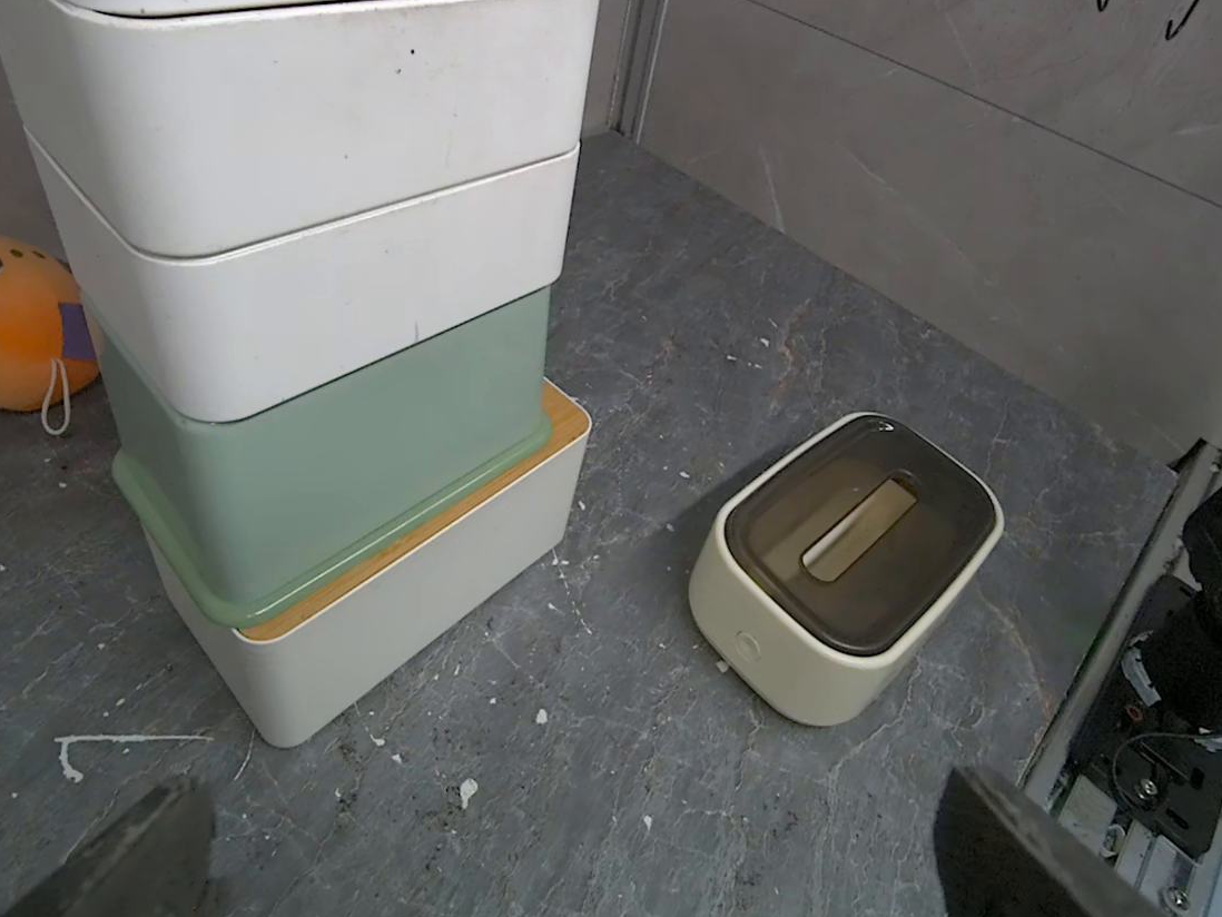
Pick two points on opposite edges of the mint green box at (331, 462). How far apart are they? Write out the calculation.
Physical size ≈ 20.3 cm
Edges: (115, 481), (542, 445)
Size in pixels = √((542 − 115)² + (481 − 445)²) = 429 px
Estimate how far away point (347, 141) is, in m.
0.228
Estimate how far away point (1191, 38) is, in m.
0.593
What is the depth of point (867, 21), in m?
0.771
